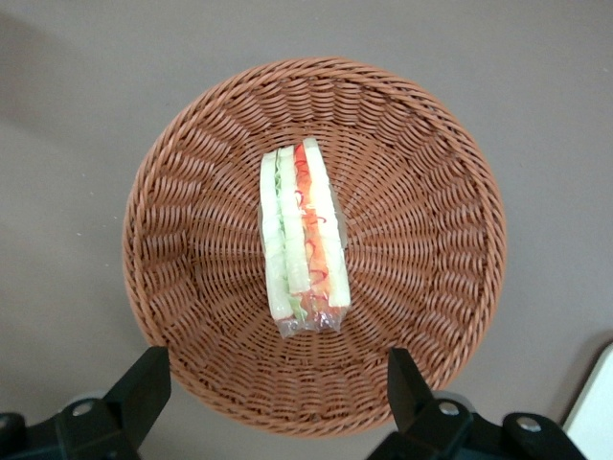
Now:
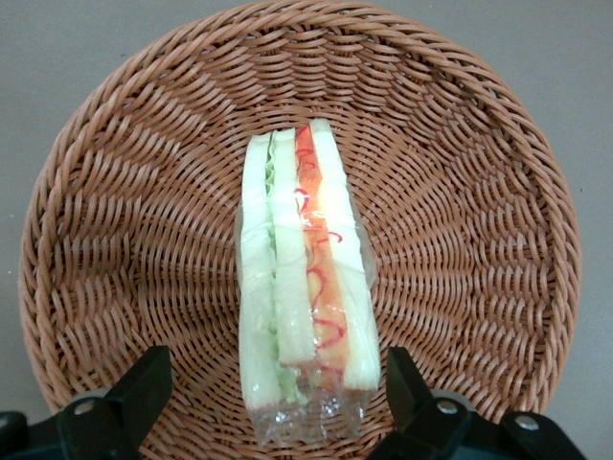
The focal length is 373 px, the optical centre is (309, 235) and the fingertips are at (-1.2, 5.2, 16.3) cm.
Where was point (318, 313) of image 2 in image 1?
[311, 266]
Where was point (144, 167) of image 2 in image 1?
[191, 183]
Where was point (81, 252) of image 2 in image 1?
[158, 246]
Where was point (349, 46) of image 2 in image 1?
[324, 86]
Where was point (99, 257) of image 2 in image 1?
[168, 248]
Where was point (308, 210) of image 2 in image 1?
[304, 204]
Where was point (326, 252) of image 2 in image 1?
[315, 229]
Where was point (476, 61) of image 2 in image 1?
[414, 87]
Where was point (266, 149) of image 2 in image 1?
[274, 164]
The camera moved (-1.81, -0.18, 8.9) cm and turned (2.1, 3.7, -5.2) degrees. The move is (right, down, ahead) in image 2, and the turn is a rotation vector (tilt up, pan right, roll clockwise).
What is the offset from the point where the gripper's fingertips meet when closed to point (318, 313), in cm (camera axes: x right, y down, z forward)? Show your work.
In image 1: (311, 266)
Lens distortion: small
With the camera's turn undone = (311, 266) rotated by (-2.1, -3.7, 5.2) degrees = (283, 279)
Parallax in x = 283 - 318 = -35 px
Pixels from centre = 283 - 309 = -26 px
Depth = (focal length · move right - pixels from centre · move ahead) / parallax = (373 · (-1.81) - (-26) · 8.9) / (-35) = (-675.13 - (-231.4)) / (-35) = -443.73 / (-35) = 12.7 cm
Right of the camera = (x - centre x) · depth / focal length = (318 - 309) · 12.7 / 373 = 0.3 cm
Down from the camera = (y - centre y) · depth / focal length = (313 - 235) · 12.7 / 373 = 2.7 cm
From the fingertips = (right, down, depth) - fingertips = (0.3, 2.7, 12.7) - (-1.2, 5.2, 16.3) = (1.5, -2.5, -3.6) cm
Between the fingers? no
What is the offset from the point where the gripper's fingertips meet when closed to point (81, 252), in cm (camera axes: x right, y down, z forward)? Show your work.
In image 1: (158, 246)
Lens distortion: small
With the camera's turn undone = (158, 246) rotated by (-2.1, -3.7, 5.2) degrees = (128, 245)
Parallax in x = 128 - 81 = 47 px
Pixels from centre = 128 - 309 = -181 px
Depth = (focal length · move right - pixels from centre · move ahead) / parallax = (373 · (-1.81) - (-181) · 8.9) / 47 = (-675.13 - (-1610.9)) / 47 = 935.77 / 47 = 19.9 cm
Right of the camera = (x - centre x) · depth / focal length = (81 - 309) · 19.9 / 373 = -12.2 cm
Down from the camera = (y - centre y) · depth / focal length = (252 - 235) · 19.9 / 373 = 0.9 cm
From the fingertips = (right, down, depth) - fingertips = (-12.2, 0.9, 19.9) - (-1.2, 5.2, 16.3) = (-11.0, -4.3, 3.6) cm
Between the fingers? no
